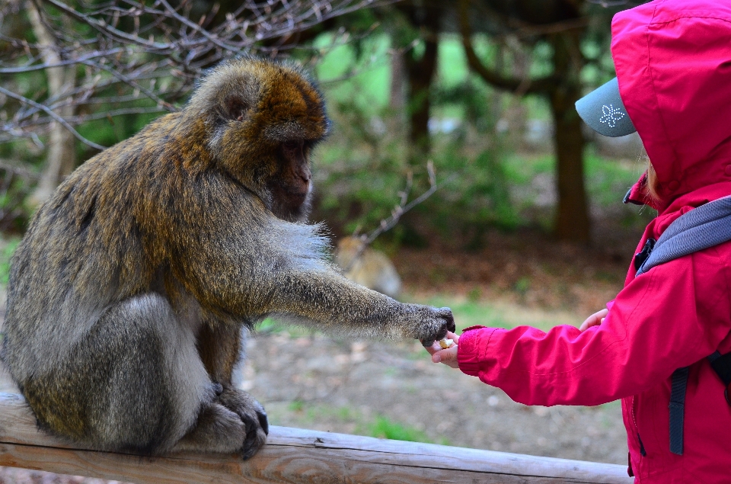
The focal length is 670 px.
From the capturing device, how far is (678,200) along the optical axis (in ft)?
6.91

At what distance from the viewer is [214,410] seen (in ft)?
10.1

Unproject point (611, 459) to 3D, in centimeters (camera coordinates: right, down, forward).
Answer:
(212, 187, 580)

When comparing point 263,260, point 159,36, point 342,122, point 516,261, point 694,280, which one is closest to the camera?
point 694,280

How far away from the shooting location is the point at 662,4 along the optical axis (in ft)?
6.61

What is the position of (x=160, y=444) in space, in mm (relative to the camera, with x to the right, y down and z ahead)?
(-896, 885, 2947)

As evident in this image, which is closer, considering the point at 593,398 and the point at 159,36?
the point at 593,398

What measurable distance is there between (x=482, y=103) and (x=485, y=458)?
28.9 ft

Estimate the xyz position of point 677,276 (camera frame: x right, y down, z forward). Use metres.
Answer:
(0.91, 0.10, 1.96)

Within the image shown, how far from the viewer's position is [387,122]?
1042cm

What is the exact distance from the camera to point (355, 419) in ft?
20.6

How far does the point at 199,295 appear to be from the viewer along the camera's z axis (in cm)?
289

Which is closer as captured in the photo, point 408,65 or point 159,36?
point 159,36

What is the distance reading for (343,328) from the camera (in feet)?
9.30

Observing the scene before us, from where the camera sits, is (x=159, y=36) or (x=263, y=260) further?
(x=159, y=36)

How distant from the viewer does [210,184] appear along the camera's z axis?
2.90 meters

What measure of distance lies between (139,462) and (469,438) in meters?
3.72

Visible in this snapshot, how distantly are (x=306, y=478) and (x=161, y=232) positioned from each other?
4.14 ft

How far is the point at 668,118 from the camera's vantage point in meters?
1.98

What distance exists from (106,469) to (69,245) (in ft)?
3.38

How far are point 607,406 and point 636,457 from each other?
4865mm

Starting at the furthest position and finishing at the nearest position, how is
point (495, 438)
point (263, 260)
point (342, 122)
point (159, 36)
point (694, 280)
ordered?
point (342, 122)
point (159, 36)
point (495, 438)
point (263, 260)
point (694, 280)

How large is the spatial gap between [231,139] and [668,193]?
1.78 m
